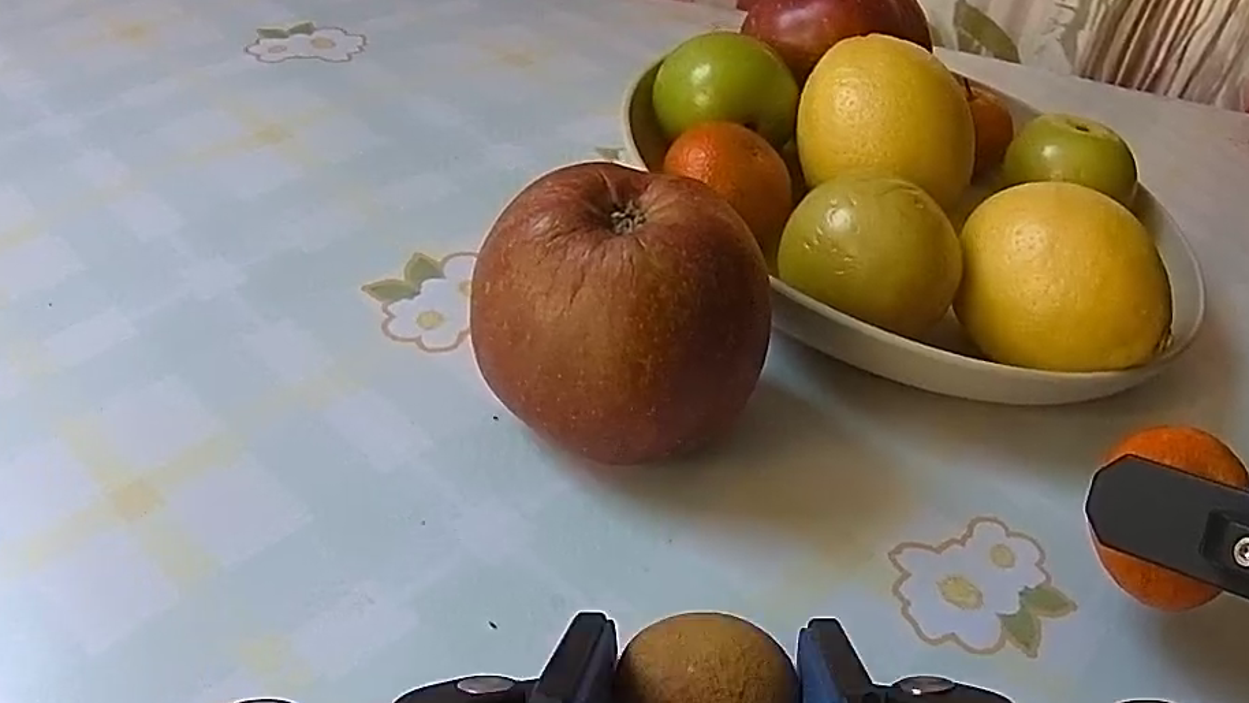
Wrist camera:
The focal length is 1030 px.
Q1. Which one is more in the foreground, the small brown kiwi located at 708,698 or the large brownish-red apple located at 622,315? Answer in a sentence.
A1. Looking at the small brown kiwi located at 708,698 and the large brownish-red apple located at 622,315, what sits nearer the lens is the small brown kiwi.

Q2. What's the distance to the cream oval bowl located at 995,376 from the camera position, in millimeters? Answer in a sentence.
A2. The depth of the cream oval bowl located at 995,376 is 244 millimetres.

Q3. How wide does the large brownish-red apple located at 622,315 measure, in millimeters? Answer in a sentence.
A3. Width-wise, the large brownish-red apple located at 622,315 comes in at 63 millimetres.

